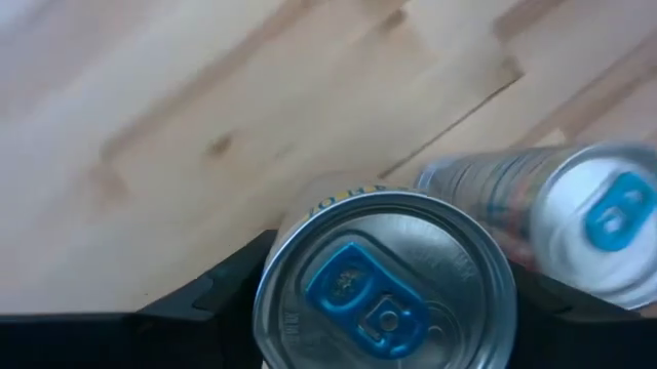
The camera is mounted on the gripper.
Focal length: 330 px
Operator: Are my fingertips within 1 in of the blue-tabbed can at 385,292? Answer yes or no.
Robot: No.
